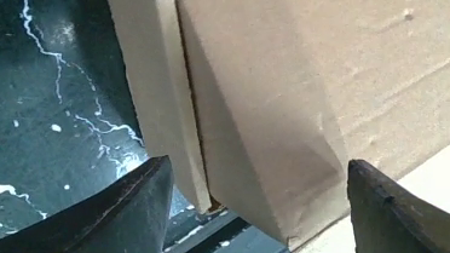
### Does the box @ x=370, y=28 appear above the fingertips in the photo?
yes

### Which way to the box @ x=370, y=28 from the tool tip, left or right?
right

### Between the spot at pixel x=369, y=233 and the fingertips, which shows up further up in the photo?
the fingertips

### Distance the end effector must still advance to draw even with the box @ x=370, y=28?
0.049 metres

